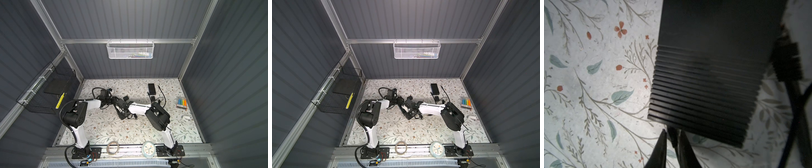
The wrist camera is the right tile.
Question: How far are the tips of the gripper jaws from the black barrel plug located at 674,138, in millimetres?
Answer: 3 mm.

